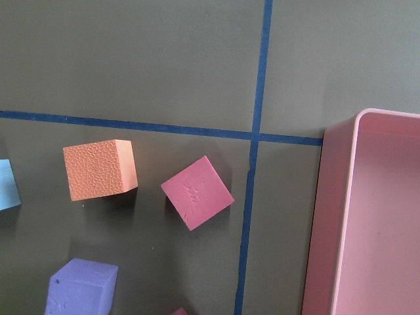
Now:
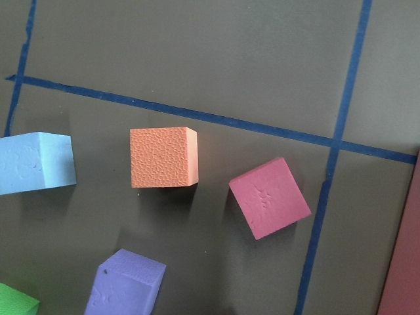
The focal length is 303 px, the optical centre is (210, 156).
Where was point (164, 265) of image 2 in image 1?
[116, 267]
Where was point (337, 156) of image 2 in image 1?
[257, 147]
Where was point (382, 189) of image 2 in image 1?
[298, 171]
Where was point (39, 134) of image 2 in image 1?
out of view
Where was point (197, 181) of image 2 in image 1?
[136, 186]
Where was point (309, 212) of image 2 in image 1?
[232, 200]
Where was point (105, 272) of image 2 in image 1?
[57, 281]
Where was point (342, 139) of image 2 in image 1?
[259, 132]
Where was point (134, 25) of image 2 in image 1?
[58, 47]
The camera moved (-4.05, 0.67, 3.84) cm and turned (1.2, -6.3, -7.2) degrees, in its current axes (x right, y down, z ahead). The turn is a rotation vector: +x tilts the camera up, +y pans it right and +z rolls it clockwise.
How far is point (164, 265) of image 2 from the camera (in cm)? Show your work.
Same point in image 1: (116, 267)
Lens distortion: small
Corrected for the turn = (116, 267) rotated by (-1.2, 6.3, 7.2) degrees = (138, 260)
Parallax in x = 138 - 164 = -26 px
Pixels from centre = 138 - 210 = -72 px
Depth = (focal length · move right - pixels from centre · move ahead) / parallax = (303 · (-4.05) - (-72) · 3.84) / (-26) = (-1227.15 - (-276.48)) / (-26) = -950.67 / (-26) = 36.6 cm
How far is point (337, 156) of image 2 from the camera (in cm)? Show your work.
Same point in image 1: (257, 147)
Lens distortion: small
Corrected for the turn = (257, 147) rotated by (-1.2, 6.3, 7.2) degrees = (292, 161)
Parallax in x = 292 - 337 = -45 px
Pixels from centre = 292 - 210 = 82 px
Depth = (focal length · move right - pixels from centre · move ahead) / parallax = (303 · (-4.05) - 82 · 3.84) / (-45) = (-1227.15 - 314.88) / (-45) = -1542.03 / (-45) = 34.3 cm
